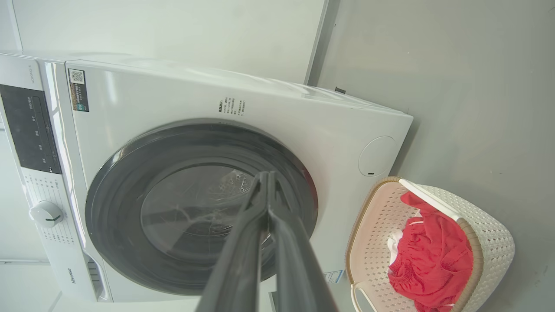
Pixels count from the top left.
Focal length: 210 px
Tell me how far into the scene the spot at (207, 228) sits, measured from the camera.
22.4 in.

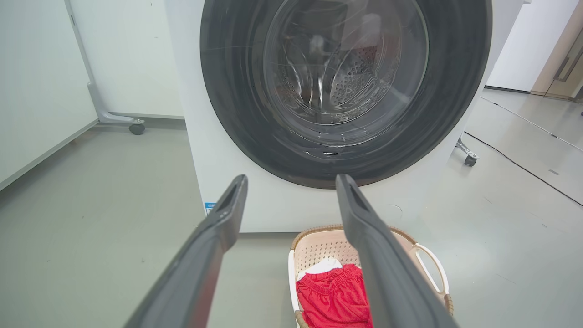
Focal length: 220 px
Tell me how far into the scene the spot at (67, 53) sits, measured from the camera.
31.1 in.

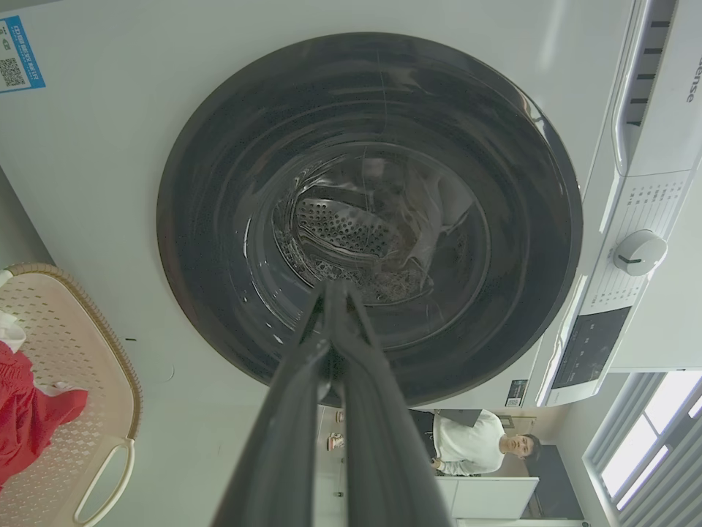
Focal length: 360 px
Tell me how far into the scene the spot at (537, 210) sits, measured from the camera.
14.7 in.

